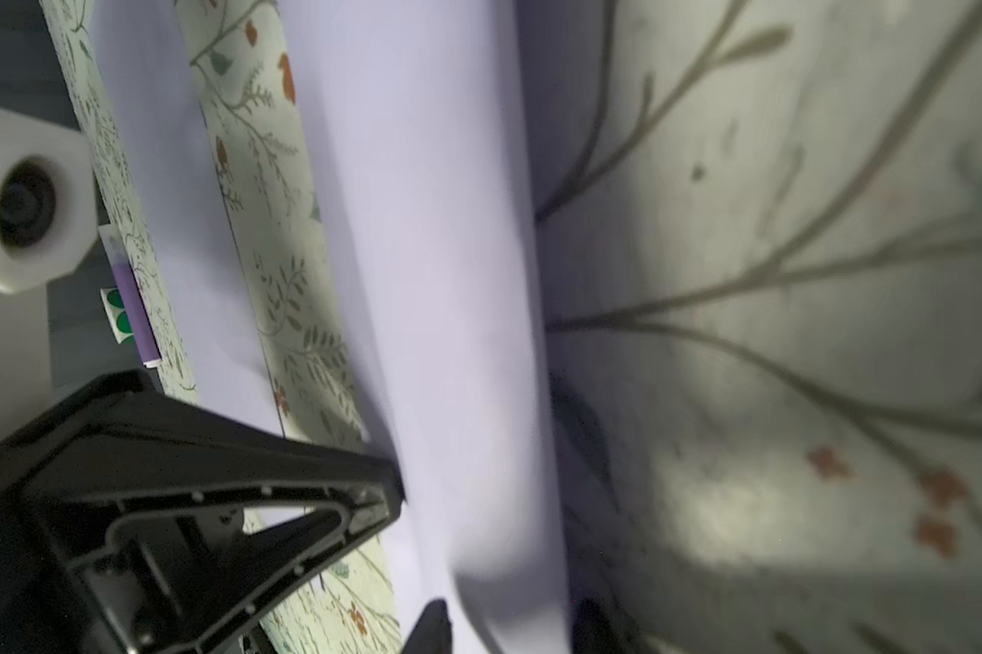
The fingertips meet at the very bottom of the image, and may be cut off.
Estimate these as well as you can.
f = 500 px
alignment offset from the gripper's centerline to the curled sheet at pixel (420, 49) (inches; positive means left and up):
+0.6, +3.6
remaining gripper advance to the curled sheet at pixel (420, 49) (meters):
0.023
